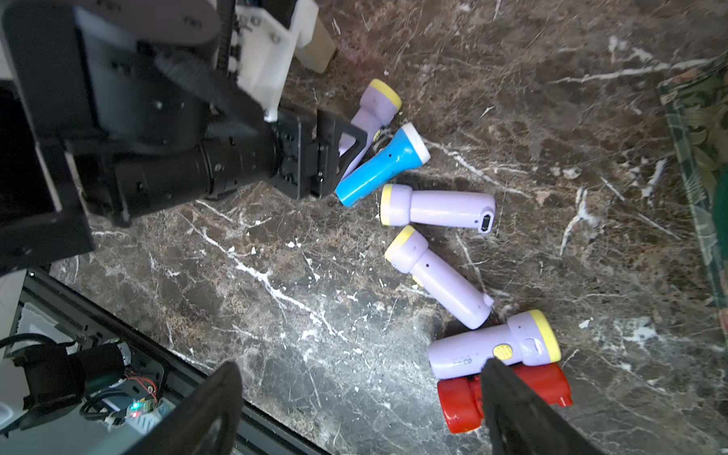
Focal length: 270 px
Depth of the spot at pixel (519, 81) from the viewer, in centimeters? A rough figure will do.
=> Around 31cm.
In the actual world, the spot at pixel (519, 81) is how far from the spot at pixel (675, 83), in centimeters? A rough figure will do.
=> Straight line: 14cm.
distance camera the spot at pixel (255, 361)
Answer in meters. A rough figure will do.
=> The depth is 0.39m.
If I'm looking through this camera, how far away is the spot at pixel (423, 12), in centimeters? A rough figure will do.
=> Around 34cm.
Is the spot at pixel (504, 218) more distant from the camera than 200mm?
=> yes
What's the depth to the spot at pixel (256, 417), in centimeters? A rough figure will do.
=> Maybe 38cm.
